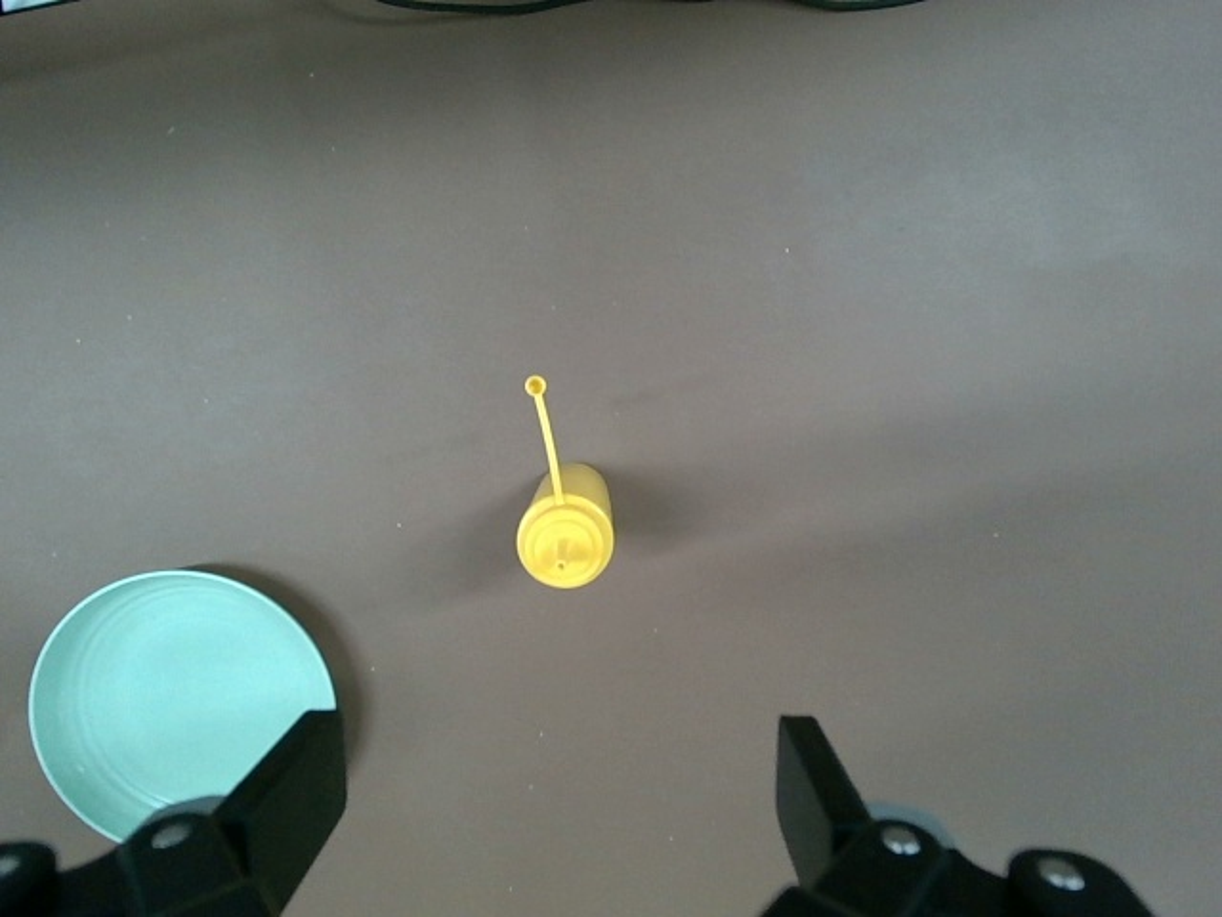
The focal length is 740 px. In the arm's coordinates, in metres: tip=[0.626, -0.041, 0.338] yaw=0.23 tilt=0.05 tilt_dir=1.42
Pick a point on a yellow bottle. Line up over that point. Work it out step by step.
Yellow bottle: at (566, 535)
Where the gripper would land: (582, 559)
Gap right in the picture ≈ -0.007 m
Gap up in the picture ≈ 0.011 m
Picture right, in the arm's axes = (cos(yaw), sin(yaw)) = (cos(0.23), sin(0.23)) = (0.974, 0.228)
Picture up, in the arm's axes = (-sin(yaw), cos(yaw)) = (-0.228, 0.974)
Move = gap right × picture right + gap up × picture up = -0.007 × (0.974, 0.228) + 0.011 × (-0.228, 0.974) = (-0.009, 0.009) m
New position = tip + move = (0.626, -0.041) + (-0.009, 0.009) = (0.617, -0.032) m
Distance to move = √((-0.009)² + 0.009²) = 0.013 m
Already lined up (within 0.02 m)? 0.013 < 0.02, so yes
